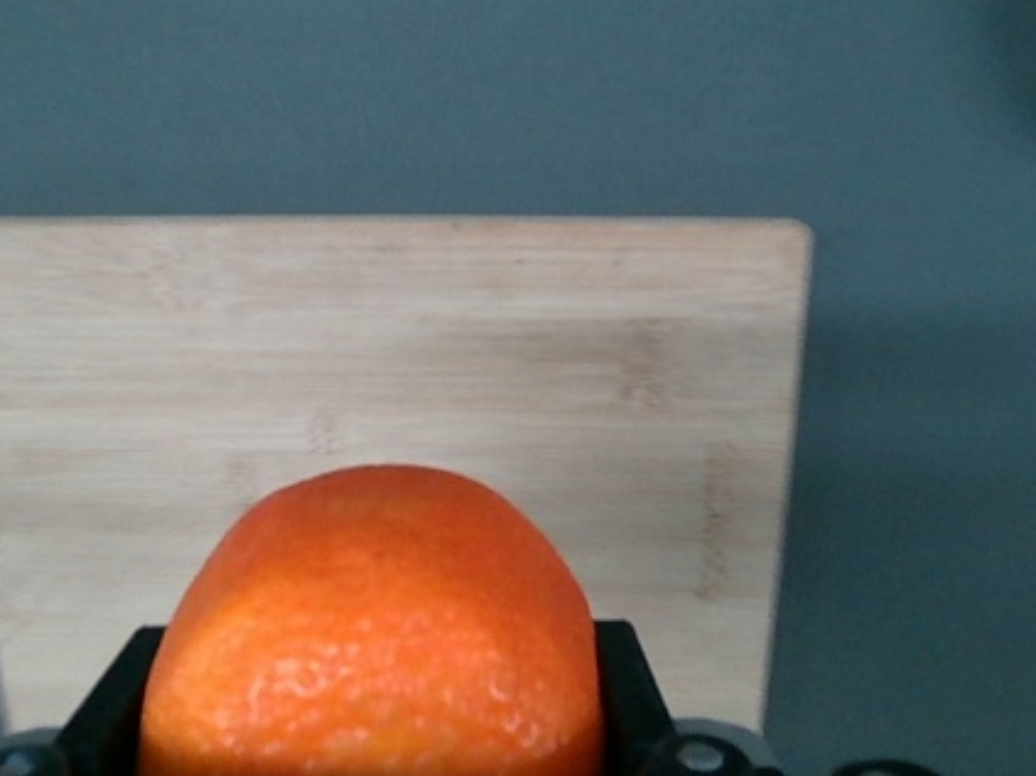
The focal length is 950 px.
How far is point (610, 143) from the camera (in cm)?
35.1
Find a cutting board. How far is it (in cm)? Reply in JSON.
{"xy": [158, 372], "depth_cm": 37.0}
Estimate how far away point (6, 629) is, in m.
0.41
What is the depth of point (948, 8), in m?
0.33
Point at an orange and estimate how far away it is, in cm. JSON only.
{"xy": [371, 725], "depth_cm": 11.4}
